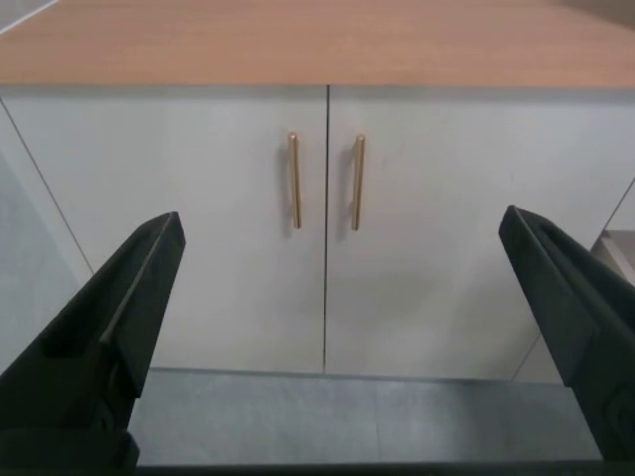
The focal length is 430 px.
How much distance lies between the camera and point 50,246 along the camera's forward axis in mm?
687

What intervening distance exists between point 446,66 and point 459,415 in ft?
2.682

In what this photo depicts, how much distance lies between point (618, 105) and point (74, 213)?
754 mm

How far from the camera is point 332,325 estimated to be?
32.60 inches

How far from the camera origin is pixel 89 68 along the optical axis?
491 millimetres

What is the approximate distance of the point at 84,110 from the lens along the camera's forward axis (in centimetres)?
52.7

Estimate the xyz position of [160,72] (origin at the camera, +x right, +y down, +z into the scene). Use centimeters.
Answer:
(-17.9, -18.8, 48.1)

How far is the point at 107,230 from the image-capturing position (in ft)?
2.209

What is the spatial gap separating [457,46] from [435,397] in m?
0.800

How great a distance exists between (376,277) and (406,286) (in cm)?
5.9

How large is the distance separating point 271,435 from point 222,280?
1.454 feet

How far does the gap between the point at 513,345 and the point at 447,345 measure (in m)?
0.129

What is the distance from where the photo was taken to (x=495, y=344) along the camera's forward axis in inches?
33.41

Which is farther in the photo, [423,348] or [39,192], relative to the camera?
[423,348]

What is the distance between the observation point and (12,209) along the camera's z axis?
605 mm

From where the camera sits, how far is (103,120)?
1.761 ft

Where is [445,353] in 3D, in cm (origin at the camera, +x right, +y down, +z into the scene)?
(26.2, 24.0, 88.1)

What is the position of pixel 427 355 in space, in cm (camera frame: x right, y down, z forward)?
(22.8, 24.5, 88.8)

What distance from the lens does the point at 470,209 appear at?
2.014 feet

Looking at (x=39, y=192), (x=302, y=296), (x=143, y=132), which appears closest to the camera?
(x=143, y=132)

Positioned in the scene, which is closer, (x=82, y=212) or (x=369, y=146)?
(x=369, y=146)

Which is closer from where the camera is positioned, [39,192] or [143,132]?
[143,132]

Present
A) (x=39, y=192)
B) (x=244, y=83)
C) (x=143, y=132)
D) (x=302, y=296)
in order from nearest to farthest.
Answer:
(x=244, y=83)
(x=143, y=132)
(x=39, y=192)
(x=302, y=296)
